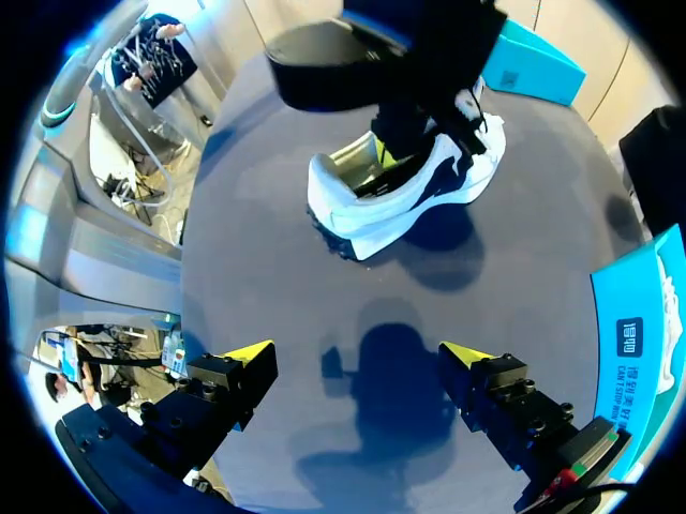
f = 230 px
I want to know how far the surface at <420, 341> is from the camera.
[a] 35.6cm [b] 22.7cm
b
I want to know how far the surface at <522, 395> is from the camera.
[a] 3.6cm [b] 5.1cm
b
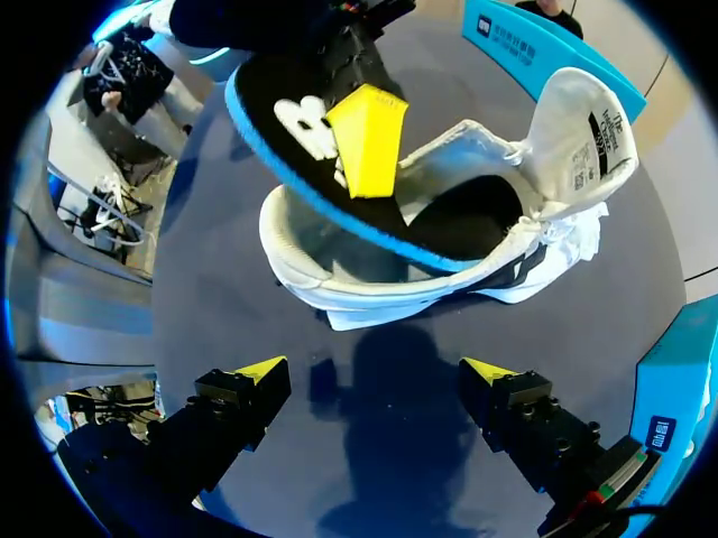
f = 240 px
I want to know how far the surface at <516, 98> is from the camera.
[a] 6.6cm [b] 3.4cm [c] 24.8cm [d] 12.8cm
c
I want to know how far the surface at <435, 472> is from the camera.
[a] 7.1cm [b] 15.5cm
b
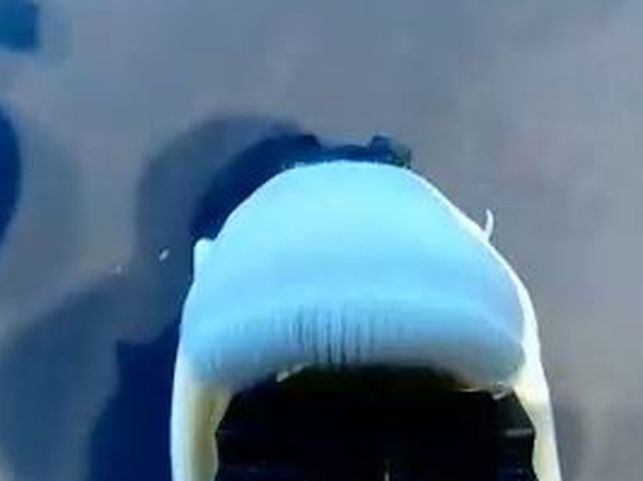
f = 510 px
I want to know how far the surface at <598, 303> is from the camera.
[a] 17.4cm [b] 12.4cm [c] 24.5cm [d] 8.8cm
a
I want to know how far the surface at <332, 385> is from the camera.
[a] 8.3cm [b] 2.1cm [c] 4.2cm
a
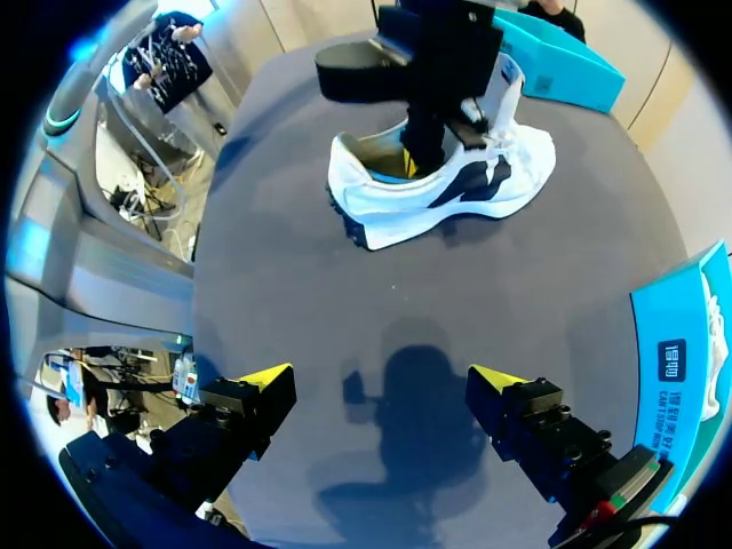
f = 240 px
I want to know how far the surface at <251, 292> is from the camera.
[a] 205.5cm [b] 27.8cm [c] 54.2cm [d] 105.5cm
b
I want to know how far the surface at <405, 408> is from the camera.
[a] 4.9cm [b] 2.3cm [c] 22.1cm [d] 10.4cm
c
